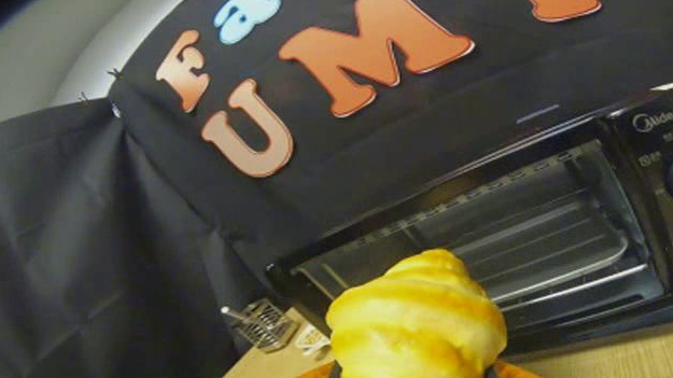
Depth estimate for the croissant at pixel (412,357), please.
Roughly 0.107 m.
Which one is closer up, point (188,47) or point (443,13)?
It looks like point (443,13) is nearer.
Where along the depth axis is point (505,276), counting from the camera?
About 0.287 m from the camera.
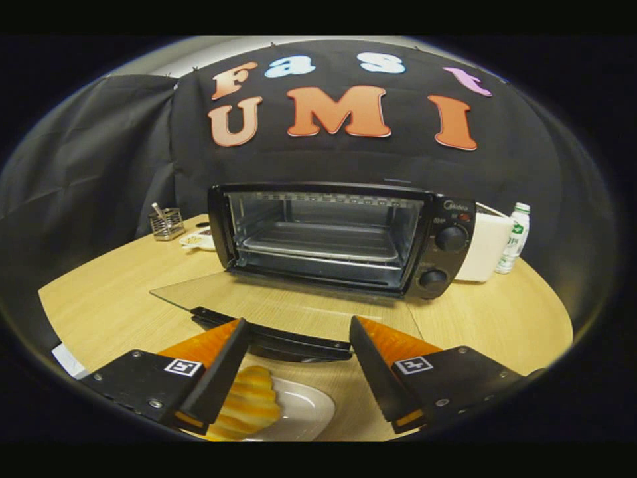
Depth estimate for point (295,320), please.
Roughly 0.280 m.
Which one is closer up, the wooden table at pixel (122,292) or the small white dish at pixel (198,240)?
It looks like the wooden table is nearer.
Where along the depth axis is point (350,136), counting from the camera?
About 0.623 m from the camera.
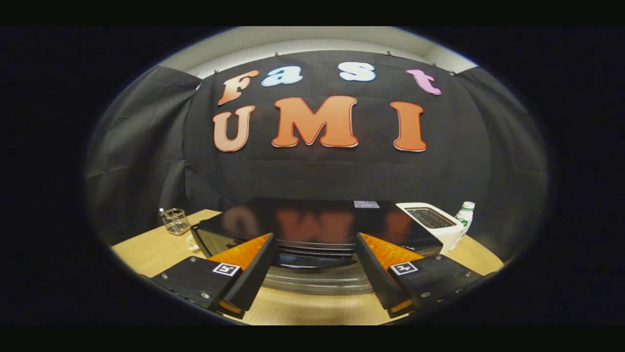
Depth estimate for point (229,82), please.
Roughly 0.585 m.
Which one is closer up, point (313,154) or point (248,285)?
It looks like point (248,285) is nearer.
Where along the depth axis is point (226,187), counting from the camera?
About 0.728 m from the camera.
